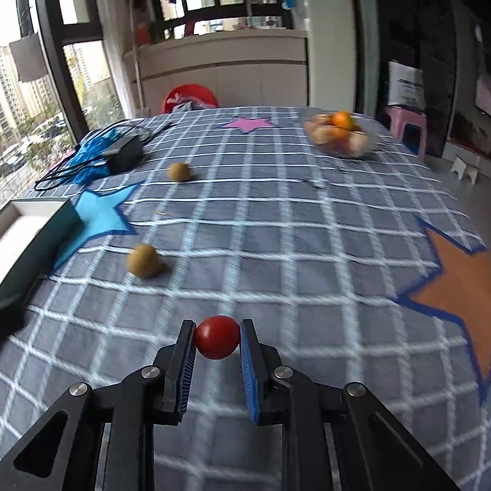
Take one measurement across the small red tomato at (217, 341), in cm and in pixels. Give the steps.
Physical span: about 2.3 cm
Edges: (217, 315), (217, 360)
Apparent span = 360 - 315 = 45 px
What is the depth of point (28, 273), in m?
0.202
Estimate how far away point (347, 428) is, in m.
0.052
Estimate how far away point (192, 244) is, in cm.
20.6
